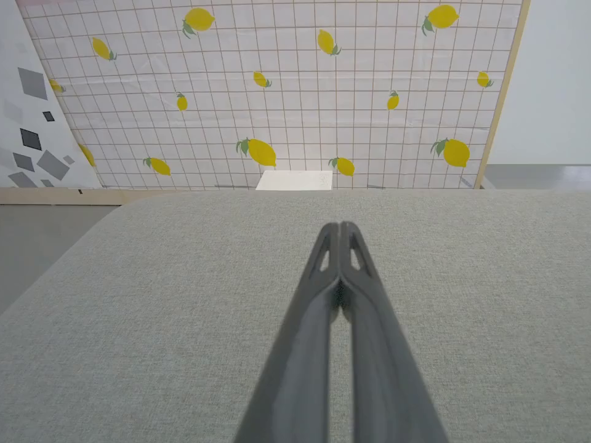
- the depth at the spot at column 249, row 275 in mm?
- 314 mm
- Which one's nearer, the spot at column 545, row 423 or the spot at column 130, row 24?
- the spot at column 545, row 423
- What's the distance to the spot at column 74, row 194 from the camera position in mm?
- 1156 mm
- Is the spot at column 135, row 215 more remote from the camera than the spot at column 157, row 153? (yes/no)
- no
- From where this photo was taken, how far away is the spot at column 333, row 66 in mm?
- 777 mm
